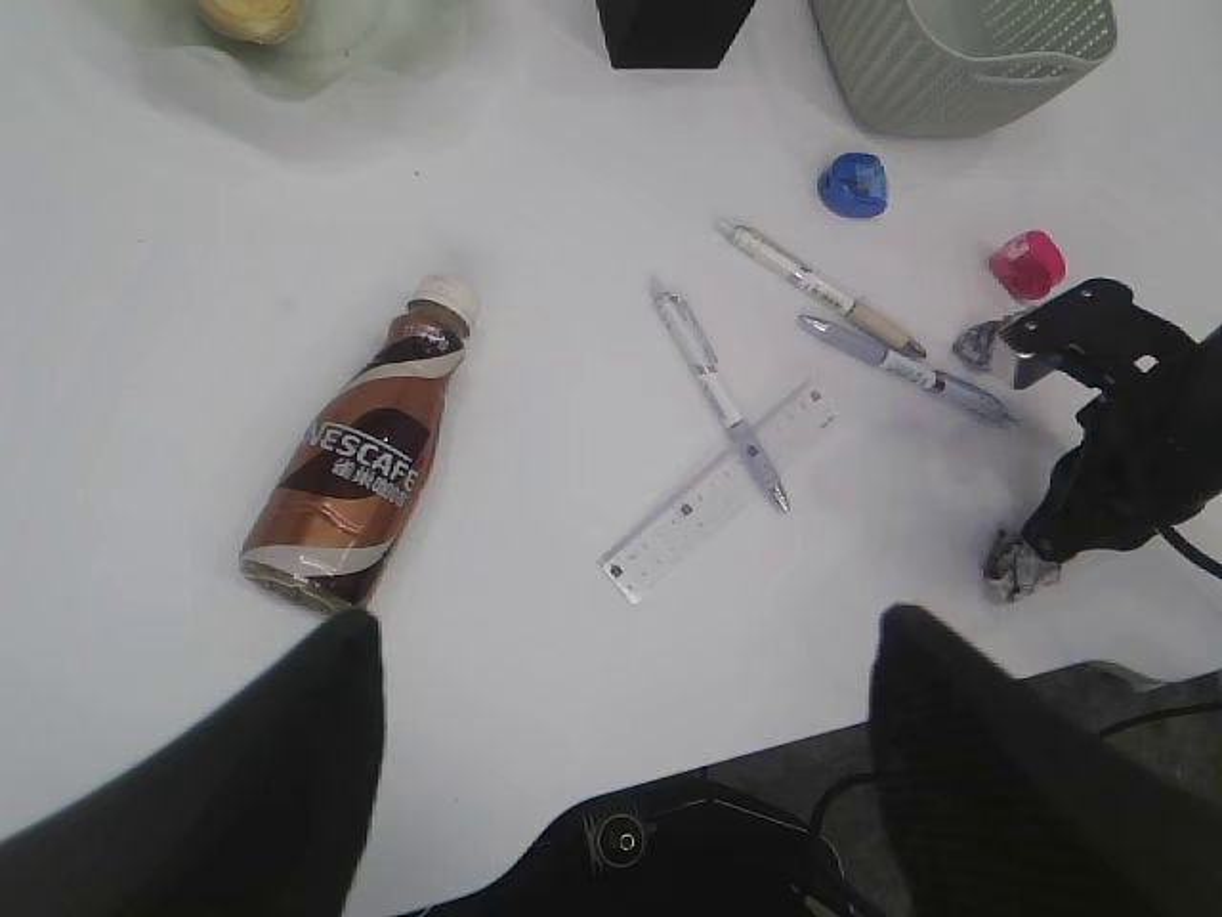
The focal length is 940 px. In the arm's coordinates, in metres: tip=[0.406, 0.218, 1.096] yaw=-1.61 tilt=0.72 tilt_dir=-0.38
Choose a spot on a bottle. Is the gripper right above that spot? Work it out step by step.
Bottle: pixel (319, 543)
Where the gripper would land: (408, 707)
Offset right in the picture: about -0.045 m
Offset up in the picture: about 0.062 m
Picture right, in the arm's axes = (cos(yaw), sin(yaw)) = (cos(-1.61), sin(-1.61)) = (-0.039, -0.999)
Picture up, in the arm's axes = (-sin(yaw), cos(yaw)) = (0.999, -0.039)
Move = offset right * picture right + offset up * picture up = -0.045 * (-0.039, -0.999) + 0.062 * (0.999, -0.039) = (0.064, 0.043) m
Goal = tip + move = (0.406, 0.218) + (0.064, 0.043) = (0.470, 0.261) m
Length of the move = sqrt(0.064^2 + 0.043^2) = 0.077 m
Lined up (within 0.02 m)? 0.077 >= 0.02, so no
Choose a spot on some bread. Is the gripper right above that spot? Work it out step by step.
Bread: pixel (256, 29)
Where the gripper would land: (408, 707)
Offset right in the picture: about -0.100 m
Offset up in the picture: about 0.316 m
Picture right, in the arm's axes = (cos(yaw), sin(yaw)) = (cos(-1.61), sin(-1.61)) = (-0.039, -0.999)
Picture up, in the arm's axes = (-sin(yaw), cos(yaw)) = (0.999, -0.039)
Move = offset right * picture right + offset up * picture up = -0.100 * (-0.039, -0.999) + 0.316 * (0.999, -0.039) = (0.320, 0.088) m
Goal = tip + move = (0.406, 0.218) + (0.320, 0.088) = (0.726, 0.306) m
Length of the move = sqrt(0.320^2 + 0.088^2) = 0.332 m
Lined up (within 0.02 m)? 0.332 >= 0.02, so no
